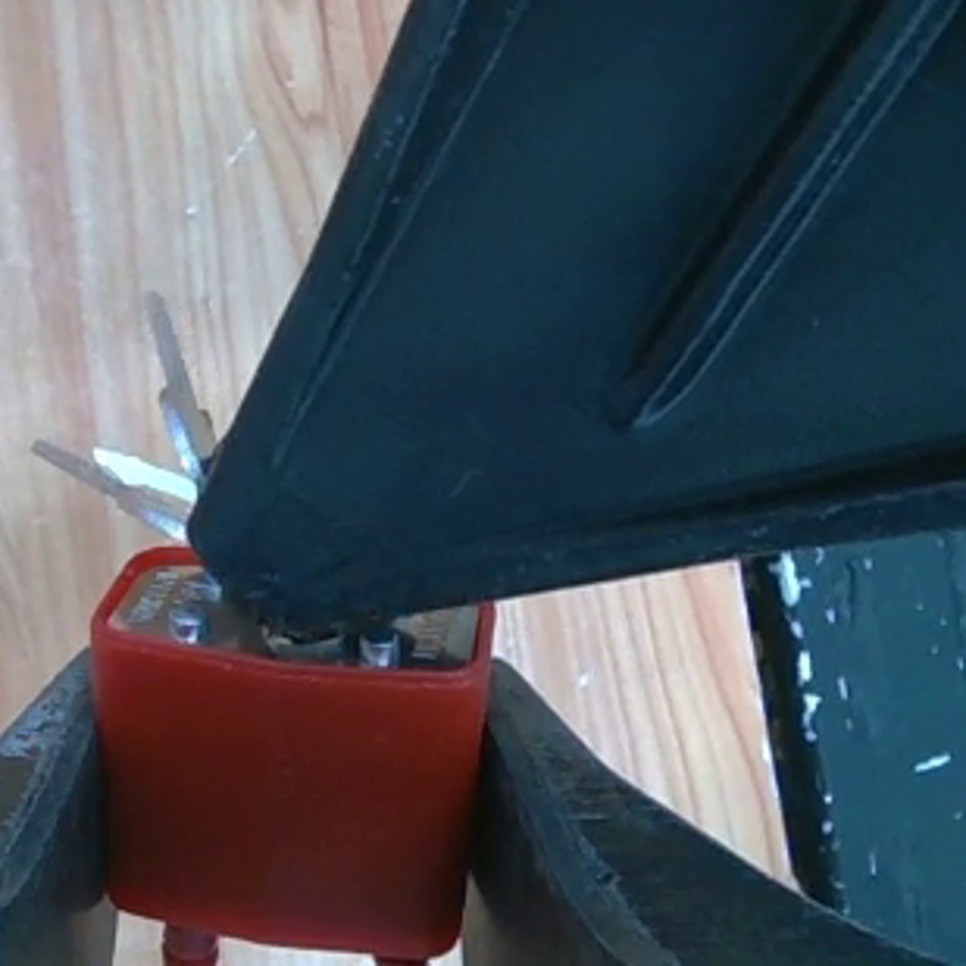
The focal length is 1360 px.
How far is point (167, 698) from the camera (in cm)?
11.0
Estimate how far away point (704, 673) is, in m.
0.270
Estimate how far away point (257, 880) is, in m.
0.115
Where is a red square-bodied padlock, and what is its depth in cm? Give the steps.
Location: (292, 751)
Opposite edges: (102, 733), (478, 774)
Size in the image = √((478 − 102)² + (774 − 733)²) = 378 px
Actual size ≈ 3.2 cm
Distance from the camera = focal length × actual size / size in the image = 1360 × 3.2 / 378 = 11.5 cm
